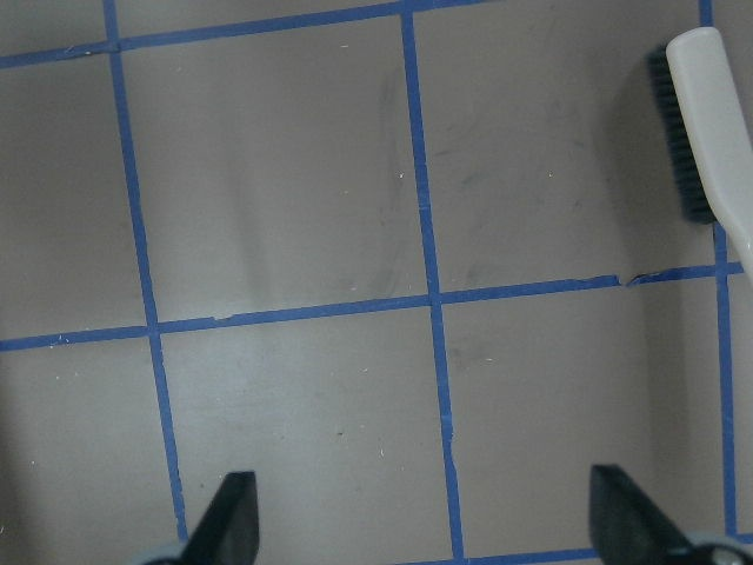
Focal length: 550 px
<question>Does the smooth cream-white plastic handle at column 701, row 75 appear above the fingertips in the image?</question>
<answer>yes</answer>
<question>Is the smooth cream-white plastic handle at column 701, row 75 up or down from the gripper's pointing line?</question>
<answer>up</answer>
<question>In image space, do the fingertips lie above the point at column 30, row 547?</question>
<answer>yes</answer>
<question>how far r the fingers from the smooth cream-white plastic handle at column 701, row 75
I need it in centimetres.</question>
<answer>38.0</answer>
